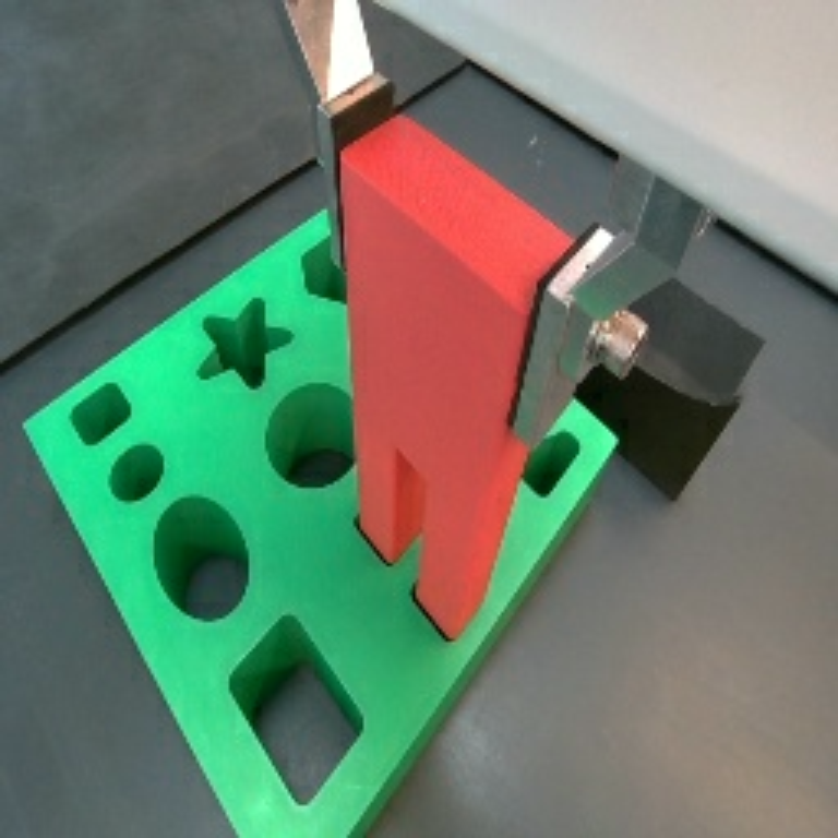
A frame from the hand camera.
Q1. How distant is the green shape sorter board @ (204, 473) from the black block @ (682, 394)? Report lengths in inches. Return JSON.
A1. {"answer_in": 10.3}

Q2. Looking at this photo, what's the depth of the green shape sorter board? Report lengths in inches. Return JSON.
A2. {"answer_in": 10.3}

